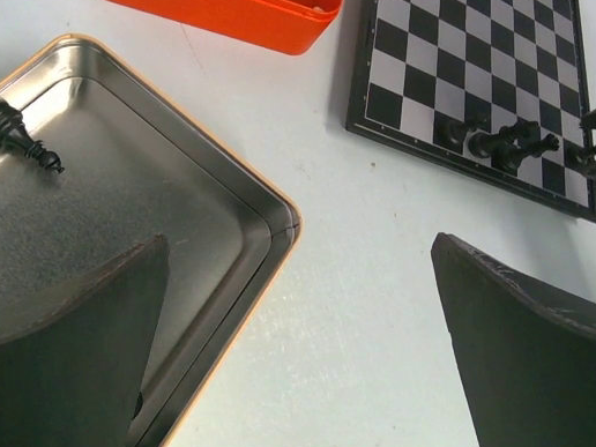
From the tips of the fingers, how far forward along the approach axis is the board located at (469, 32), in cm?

33.3 cm

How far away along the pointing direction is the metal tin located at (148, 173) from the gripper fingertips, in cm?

11.3 cm

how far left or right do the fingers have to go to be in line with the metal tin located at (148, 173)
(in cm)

10.2 cm to the left

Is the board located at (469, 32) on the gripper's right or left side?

Right

